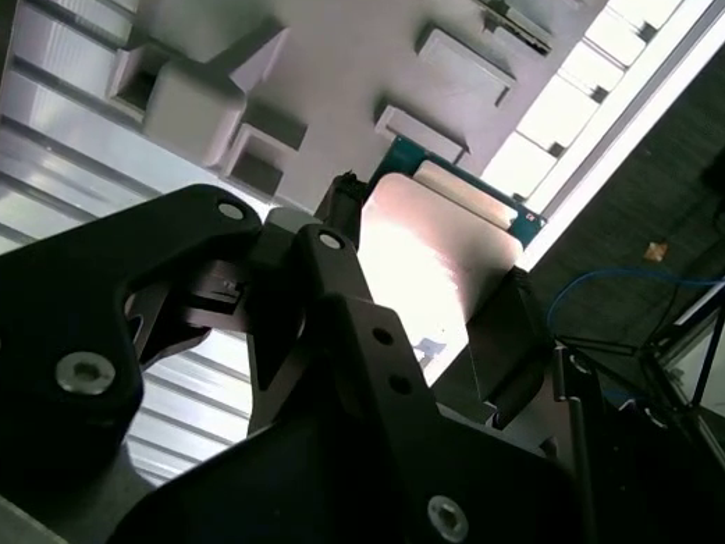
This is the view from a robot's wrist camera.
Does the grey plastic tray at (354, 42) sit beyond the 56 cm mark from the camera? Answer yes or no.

no

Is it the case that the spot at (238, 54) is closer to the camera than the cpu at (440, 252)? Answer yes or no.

no

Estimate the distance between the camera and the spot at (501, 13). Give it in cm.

Roughly 29.9 cm from the viewpoint.

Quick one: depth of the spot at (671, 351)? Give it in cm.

126.7 cm or so.

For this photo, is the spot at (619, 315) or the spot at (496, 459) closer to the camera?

Should be the spot at (496, 459).

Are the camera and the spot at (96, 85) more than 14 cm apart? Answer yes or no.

yes

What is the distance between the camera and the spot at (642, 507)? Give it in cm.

Estimated at 7.8 cm.

